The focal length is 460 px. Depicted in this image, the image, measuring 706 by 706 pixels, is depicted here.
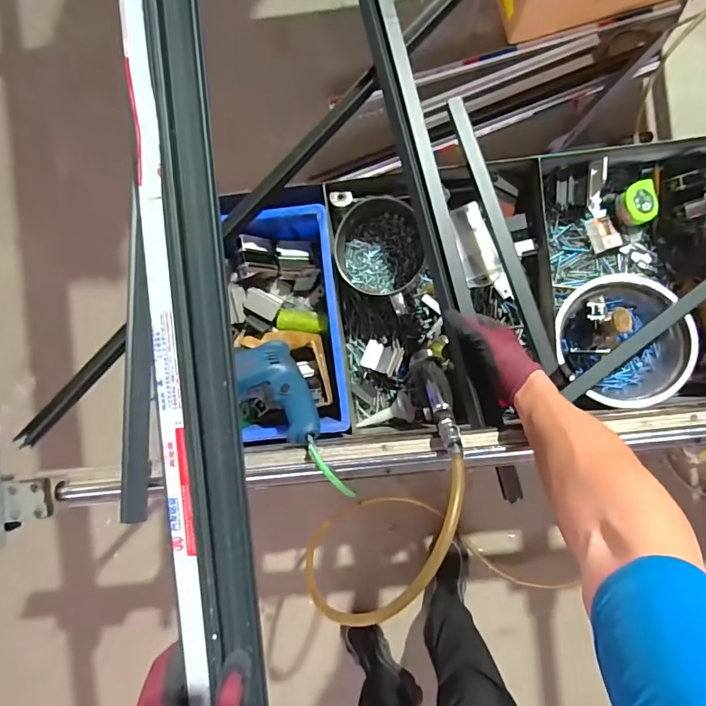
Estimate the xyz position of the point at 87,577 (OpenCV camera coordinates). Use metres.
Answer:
(-0.725, 0.624, 1.316)

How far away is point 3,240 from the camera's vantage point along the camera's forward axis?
4.500ft

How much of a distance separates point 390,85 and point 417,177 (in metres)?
0.141

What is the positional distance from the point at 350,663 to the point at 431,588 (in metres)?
0.312

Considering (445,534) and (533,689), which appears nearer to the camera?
(445,534)

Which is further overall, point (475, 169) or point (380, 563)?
point (380, 563)

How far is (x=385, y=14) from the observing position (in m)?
0.669

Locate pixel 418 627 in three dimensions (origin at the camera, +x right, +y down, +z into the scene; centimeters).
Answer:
(18.6, 75.9, 123.1)

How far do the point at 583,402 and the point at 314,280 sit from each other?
463mm

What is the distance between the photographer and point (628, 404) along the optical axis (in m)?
0.709

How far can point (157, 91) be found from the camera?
42.3 centimetres

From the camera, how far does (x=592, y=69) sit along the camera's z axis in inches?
48.73

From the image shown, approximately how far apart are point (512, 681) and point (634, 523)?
108.1 cm

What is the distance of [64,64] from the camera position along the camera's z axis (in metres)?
1.634

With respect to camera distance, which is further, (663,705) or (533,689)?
(533,689)

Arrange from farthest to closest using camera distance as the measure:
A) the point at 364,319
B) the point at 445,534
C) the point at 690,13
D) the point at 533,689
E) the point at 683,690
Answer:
the point at 690,13
the point at 533,689
the point at 364,319
the point at 445,534
the point at 683,690

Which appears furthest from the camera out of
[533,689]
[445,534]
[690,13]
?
[690,13]

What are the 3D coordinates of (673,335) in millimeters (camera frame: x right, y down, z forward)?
(504, -26, 685)

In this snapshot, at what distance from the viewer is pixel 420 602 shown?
4.124 ft

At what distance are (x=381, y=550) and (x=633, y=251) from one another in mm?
958

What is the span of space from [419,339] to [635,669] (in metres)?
0.575

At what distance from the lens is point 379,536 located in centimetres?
125.1

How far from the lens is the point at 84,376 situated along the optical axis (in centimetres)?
69.2
